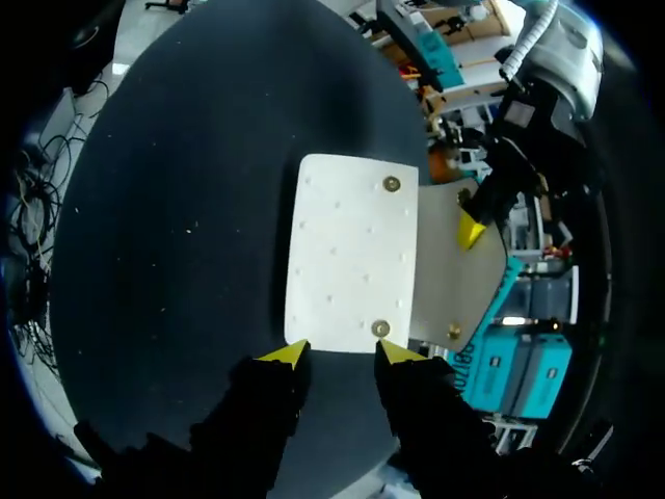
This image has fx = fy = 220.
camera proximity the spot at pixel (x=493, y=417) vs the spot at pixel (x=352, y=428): The spot at pixel (x=352, y=428)
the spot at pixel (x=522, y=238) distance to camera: 1928 mm
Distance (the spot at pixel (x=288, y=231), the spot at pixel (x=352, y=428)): 382 mm
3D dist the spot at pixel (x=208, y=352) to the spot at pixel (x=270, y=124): 264 mm
